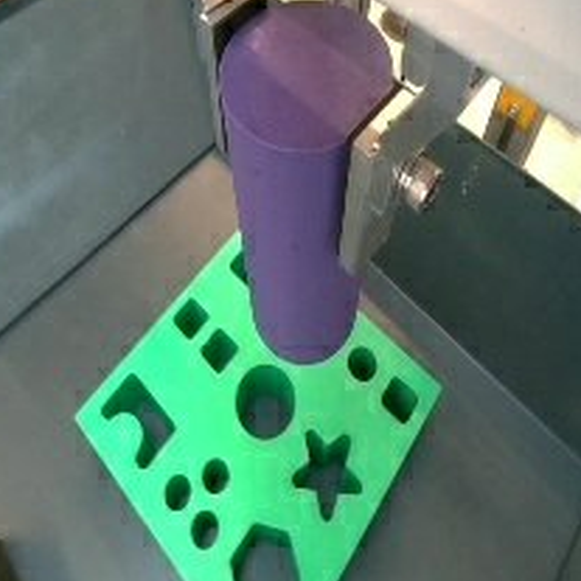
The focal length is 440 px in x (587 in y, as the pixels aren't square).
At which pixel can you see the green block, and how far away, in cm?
(245, 453), 36.3 cm

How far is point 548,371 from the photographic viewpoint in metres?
0.407

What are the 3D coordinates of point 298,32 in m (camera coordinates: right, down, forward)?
(0.002, -0.058, 0.129)

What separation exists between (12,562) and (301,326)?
353 millimetres

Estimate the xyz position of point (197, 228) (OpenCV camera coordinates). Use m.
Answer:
(-0.112, -0.056, 0.521)

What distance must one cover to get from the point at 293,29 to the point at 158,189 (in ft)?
1.459

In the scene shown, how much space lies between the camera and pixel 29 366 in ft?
1.445

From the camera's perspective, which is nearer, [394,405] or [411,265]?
[394,405]

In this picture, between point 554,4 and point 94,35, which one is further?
point 94,35

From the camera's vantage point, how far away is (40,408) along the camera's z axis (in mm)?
422

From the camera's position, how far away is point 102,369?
17.39 inches

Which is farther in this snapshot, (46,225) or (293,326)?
(46,225)

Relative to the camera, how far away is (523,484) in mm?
410

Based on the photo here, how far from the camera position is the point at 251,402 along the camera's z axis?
42.5 cm

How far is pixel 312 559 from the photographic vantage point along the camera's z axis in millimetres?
331

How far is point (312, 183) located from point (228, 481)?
277mm

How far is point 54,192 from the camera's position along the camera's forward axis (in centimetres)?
47.8

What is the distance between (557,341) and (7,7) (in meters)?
0.600
